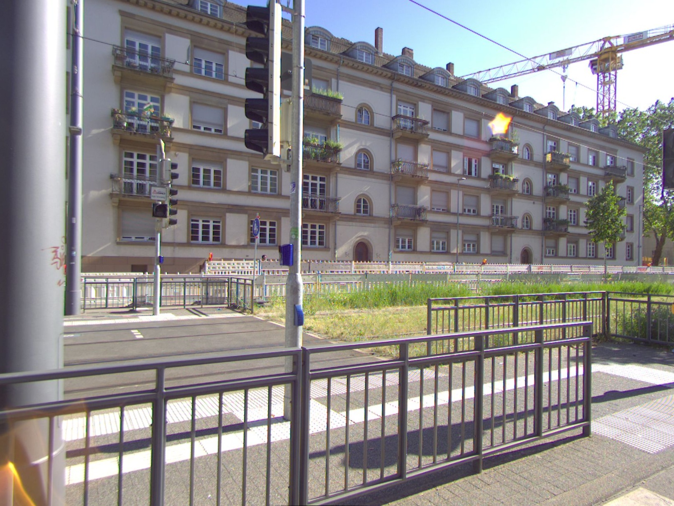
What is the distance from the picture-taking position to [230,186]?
2500 cm

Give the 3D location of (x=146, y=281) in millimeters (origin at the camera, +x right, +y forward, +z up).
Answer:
(-6557, 14075, -955)

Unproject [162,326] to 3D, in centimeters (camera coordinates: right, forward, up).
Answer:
(-386, 903, -156)

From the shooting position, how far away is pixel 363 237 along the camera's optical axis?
30059 millimetres

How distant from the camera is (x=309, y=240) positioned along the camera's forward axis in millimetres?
28191

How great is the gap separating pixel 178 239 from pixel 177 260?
115cm

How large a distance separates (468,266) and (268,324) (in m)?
16.0

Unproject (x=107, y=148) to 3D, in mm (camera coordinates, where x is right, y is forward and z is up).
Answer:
(-12128, 21537, 5304)

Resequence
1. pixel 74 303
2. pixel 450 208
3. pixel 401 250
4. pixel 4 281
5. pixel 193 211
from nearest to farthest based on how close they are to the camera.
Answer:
pixel 4 281 → pixel 74 303 → pixel 193 211 → pixel 401 250 → pixel 450 208

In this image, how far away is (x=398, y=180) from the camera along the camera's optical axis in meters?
31.8

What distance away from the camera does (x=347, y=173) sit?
2937 cm

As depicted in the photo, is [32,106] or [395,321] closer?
[32,106]

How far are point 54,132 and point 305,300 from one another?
12.0 meters

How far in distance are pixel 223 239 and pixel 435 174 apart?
59.8 feet

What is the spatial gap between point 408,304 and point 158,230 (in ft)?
50.3

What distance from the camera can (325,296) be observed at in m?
14.1

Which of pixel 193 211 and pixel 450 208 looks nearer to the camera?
pixel 193 211

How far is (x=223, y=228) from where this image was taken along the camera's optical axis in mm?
24759

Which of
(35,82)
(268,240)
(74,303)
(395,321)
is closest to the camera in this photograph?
(35,82)

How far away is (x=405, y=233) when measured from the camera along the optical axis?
32.4 metres

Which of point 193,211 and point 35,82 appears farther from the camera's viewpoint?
point 193,211

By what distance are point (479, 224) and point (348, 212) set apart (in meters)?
13.6

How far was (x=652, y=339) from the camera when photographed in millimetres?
8004
